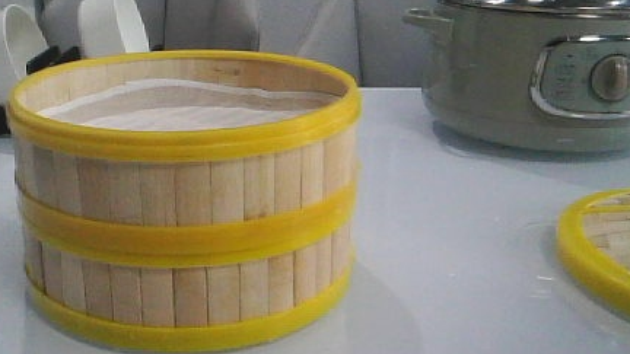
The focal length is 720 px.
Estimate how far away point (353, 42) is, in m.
1.074
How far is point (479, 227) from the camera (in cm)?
55.9
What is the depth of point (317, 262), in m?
0.418
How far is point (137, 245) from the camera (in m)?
0.378
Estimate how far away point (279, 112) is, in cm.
53.1
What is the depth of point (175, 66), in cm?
55.3
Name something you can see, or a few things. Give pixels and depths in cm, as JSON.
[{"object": "green electric cooking pot", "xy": [540, 80], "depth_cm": 64.2}]
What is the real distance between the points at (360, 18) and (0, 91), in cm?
57.7
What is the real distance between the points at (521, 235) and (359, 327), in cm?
18.9
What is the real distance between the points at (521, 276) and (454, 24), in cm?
31.6
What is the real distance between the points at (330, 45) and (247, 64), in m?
0.533
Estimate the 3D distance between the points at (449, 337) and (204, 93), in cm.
26.4
